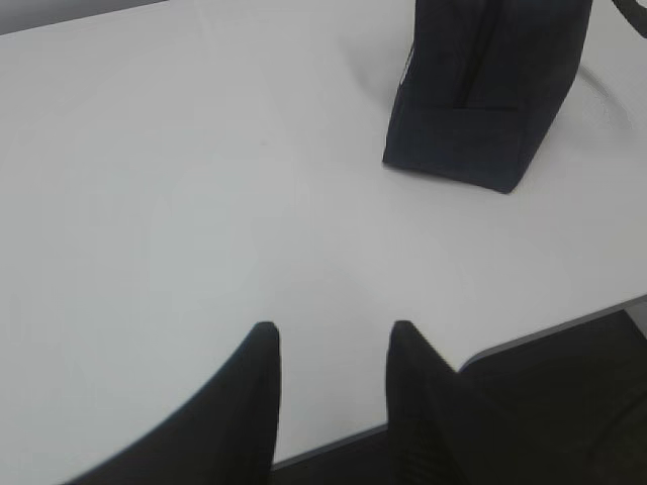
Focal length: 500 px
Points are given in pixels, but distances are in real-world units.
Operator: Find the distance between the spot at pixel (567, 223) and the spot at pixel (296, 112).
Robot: About 28.8 cm apart.
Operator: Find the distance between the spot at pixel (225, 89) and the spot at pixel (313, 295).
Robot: About 28.3 cm apart.
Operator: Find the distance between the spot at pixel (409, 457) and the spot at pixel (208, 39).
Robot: About 61.4 cm apart.
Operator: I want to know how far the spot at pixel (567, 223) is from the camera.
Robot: Around 43.3 cm.
